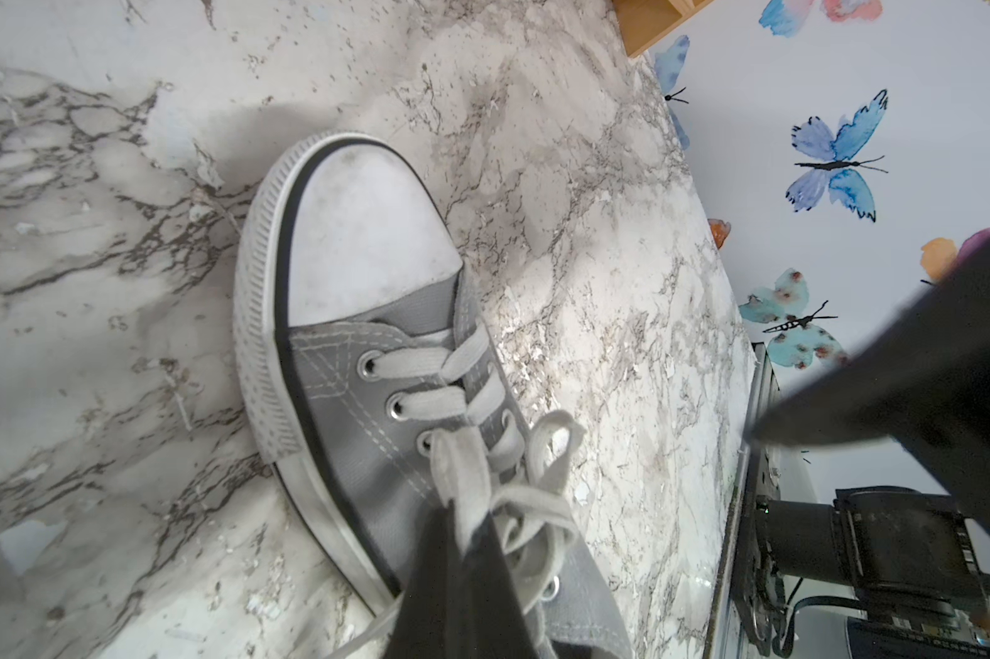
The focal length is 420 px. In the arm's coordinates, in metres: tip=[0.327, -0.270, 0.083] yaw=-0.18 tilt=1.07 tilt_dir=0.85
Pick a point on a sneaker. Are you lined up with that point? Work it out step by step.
Sneaker: at (392, 430)
Spot straight below the gripper: (354, 515)
Offset right in the image ≈ 0.008 m
Offset up in the image ≈ 0.022 m
Image right, in the arm's axes = (cos(yaw), sin(yaw)) = (cos(-0.18), sin(-0.18)) = (0.984, -0.179)
Image up, in the arm's axes = (-sin(yaw), cos(yaw)) = (0.179, 0.984)
Move = offset right × image right + offset up × image up = 0.008 × (0.984, -0.179) + 0.022 × (0.179, 0.984) = (0.012, 0.020) m
New position = tip + move = (0.327, -0.270) + (0.012, 0.020) = (0.339, -0.250) m
Distance to move = √(0.012² + 0.020²) = 0.023 m
Lined up (within 0.02 m)? 0.023 ≥ 0.02, so no
